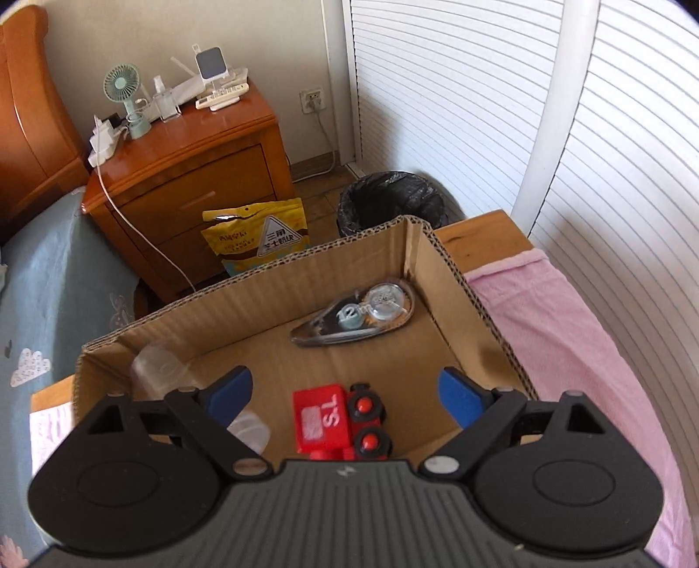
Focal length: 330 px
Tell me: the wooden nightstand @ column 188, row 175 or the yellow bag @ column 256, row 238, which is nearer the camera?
wooden nightstand
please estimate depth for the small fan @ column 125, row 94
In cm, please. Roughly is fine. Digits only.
54
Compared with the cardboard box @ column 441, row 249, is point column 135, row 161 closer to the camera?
No
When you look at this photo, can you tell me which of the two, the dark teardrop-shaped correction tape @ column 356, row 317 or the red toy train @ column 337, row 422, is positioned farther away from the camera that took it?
dark teardrop-shaped correction tape
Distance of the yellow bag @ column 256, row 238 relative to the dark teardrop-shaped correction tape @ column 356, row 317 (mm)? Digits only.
602
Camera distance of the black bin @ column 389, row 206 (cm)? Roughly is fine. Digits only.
81
